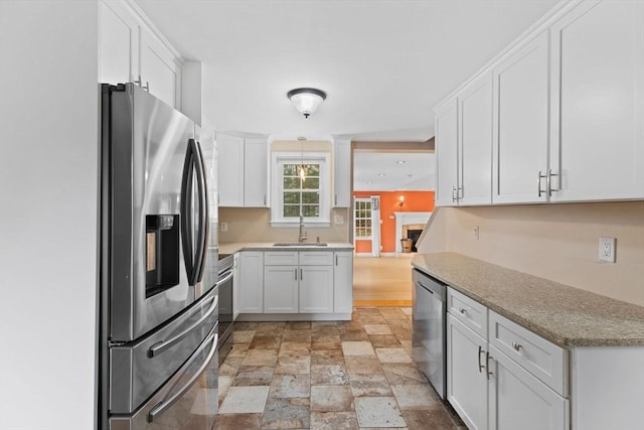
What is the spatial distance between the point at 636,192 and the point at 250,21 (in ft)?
6.30

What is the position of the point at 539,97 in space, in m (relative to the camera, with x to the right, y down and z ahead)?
(1.16, -0.63, 1.72)

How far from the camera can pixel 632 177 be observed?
124cm

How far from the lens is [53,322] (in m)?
0.96

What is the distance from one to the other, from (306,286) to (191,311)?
2459 millimetres

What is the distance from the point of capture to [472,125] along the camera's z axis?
2.44 meters

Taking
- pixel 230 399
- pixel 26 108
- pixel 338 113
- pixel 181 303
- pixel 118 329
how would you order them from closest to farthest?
pixel 26 108 → pixel 118 329 → pixel 181 303 → pixel 230 399 → pixel 338 113

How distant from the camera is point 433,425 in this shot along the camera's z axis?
80.0 inches

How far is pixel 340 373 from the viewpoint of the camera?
8.90ft

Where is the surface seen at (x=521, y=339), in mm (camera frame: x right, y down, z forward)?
(856, 534, 1384)

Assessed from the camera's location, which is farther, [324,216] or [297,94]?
[324,216]

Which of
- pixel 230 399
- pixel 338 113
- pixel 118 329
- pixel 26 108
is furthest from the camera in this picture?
pixel 338 113

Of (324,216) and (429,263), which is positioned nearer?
(429,263)

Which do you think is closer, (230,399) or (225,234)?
(230,399)

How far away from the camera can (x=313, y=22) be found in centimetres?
175

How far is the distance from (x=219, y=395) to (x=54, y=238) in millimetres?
1901

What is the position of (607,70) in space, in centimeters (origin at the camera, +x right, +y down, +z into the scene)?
(118, -60, 134)

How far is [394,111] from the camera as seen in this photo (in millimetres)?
3285

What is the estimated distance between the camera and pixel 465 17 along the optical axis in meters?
1.70

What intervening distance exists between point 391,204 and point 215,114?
902 cm

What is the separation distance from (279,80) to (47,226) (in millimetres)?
1967

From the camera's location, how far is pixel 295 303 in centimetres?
398

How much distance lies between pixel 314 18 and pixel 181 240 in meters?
1.33
